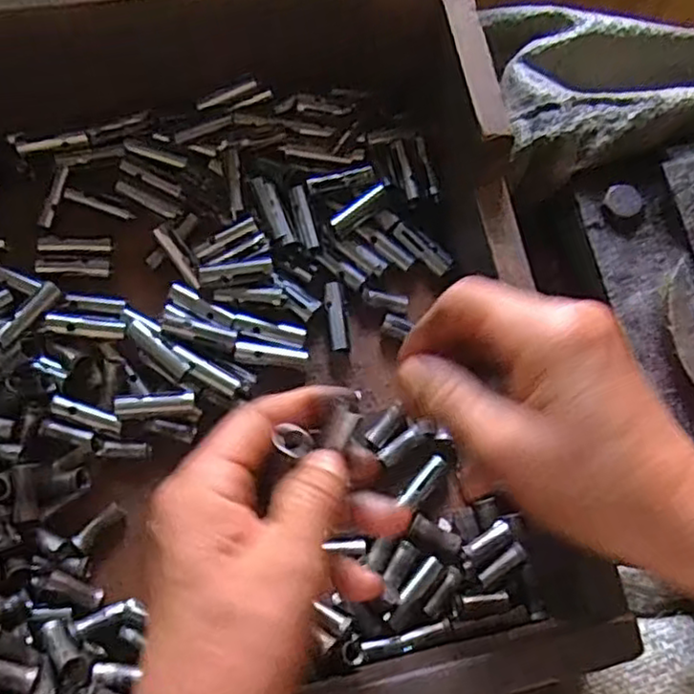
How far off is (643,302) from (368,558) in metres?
0.19

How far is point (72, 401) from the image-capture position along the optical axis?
0.33 metres

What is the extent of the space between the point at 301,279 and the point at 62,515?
6.39 inches

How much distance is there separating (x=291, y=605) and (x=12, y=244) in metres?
0.25

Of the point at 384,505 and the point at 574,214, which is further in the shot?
the point at 574,214

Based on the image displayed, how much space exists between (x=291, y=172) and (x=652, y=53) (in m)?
0.21

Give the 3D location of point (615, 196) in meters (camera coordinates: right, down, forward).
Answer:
(0.140, -0.078, 0.360)

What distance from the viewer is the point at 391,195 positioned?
0.38 m

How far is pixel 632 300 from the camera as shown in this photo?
0.35 metres

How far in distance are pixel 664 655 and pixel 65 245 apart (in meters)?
0.35

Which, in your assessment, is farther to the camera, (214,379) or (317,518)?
(214,379)

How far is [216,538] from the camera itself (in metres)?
0.22

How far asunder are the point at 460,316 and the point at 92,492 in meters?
0.19

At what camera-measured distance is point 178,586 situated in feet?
0.69

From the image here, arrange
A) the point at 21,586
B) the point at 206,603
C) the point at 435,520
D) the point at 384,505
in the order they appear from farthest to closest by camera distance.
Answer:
the point at 435,520
the point at 21,586
the point at 384,505
the point at 206,603

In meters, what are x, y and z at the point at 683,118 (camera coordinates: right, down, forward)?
(0.173, -0.117, 0.355)

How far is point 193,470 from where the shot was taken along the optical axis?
0.23m

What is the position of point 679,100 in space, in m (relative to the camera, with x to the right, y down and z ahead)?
(0.169, -0.126, 0.352)

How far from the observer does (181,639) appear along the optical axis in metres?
0.20

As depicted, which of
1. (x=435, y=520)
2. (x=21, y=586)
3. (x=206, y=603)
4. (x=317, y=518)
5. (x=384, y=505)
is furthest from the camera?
(x=435, y=520)

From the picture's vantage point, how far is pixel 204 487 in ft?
0.74

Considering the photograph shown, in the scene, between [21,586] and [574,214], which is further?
[574,214]

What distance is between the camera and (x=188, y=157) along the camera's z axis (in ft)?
1.24
